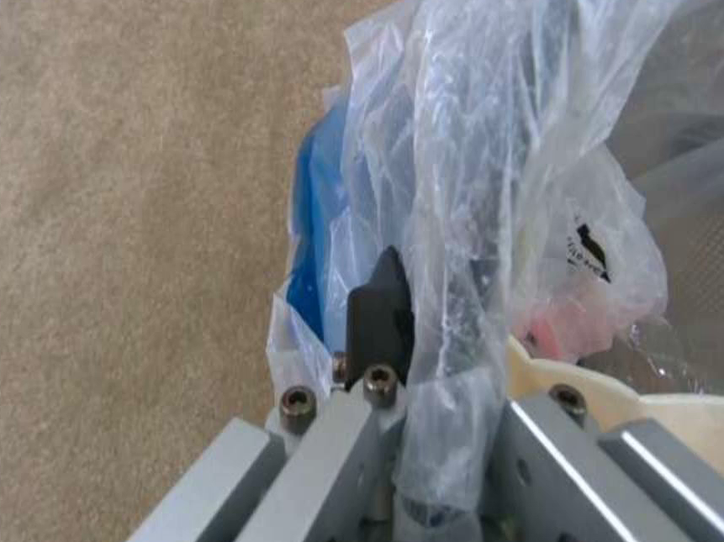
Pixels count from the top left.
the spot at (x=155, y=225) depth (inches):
17
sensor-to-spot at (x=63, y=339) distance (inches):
15
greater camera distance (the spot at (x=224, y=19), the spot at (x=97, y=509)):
spot at (x=224, y=19)
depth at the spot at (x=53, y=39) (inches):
19
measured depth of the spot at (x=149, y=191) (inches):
17
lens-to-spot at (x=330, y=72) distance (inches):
19
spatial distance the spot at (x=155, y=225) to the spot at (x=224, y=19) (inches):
9
